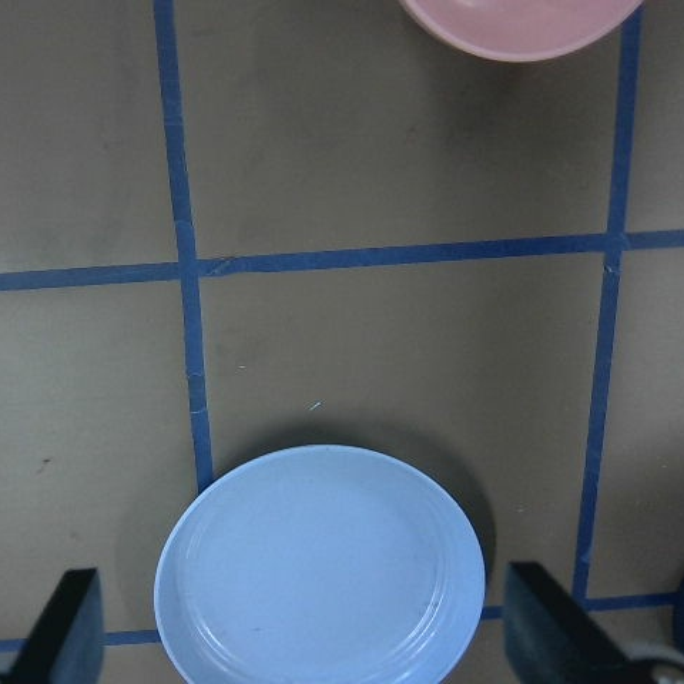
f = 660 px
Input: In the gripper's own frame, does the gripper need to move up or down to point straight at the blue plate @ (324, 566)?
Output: Down.
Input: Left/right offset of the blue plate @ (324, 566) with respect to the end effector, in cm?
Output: Right 3.4 cm.
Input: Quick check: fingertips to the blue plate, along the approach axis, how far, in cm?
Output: Around 24.6 cm.
